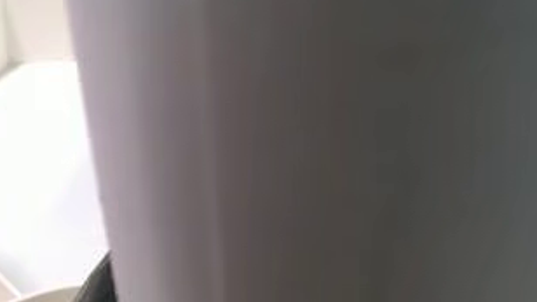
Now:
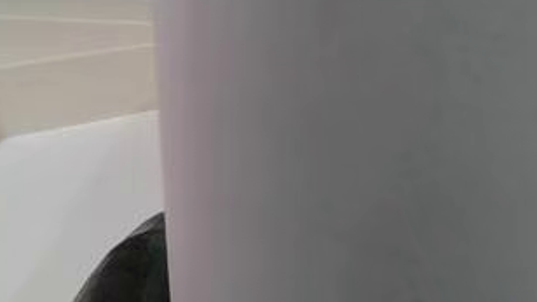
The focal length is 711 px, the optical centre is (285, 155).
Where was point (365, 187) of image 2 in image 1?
out of view
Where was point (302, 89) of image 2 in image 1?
out of view
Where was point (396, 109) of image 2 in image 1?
out of view
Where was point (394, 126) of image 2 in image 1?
out of view
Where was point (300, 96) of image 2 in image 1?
out of view
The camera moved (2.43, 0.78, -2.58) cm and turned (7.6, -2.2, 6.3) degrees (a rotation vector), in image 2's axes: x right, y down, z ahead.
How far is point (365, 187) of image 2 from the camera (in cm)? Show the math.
Match in image 1: out of view, so can't triangulate
Depth ≈ 5.1 cm
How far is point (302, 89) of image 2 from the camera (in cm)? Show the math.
Match in image 1: out of view, so can't triangulate
Depth ≈ 5.0 cm
